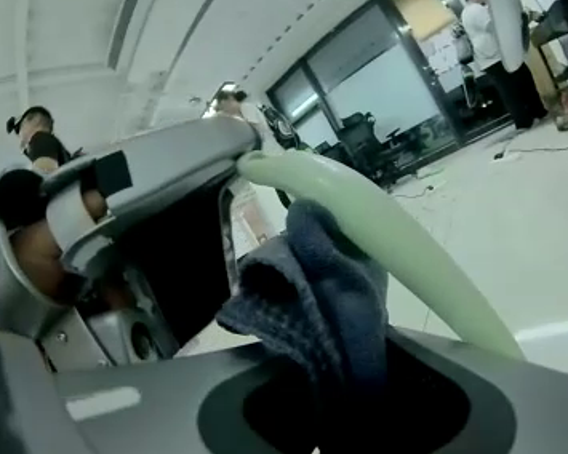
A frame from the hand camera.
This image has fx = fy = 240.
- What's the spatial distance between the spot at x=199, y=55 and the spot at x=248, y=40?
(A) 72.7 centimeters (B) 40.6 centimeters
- (A)
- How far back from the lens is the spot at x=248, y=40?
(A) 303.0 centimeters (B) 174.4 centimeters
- (A)
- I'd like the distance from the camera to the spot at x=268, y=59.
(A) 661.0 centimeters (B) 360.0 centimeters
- (B)
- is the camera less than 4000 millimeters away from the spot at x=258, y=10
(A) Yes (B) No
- (A)
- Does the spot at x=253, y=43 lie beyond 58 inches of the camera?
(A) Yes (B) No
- (A)
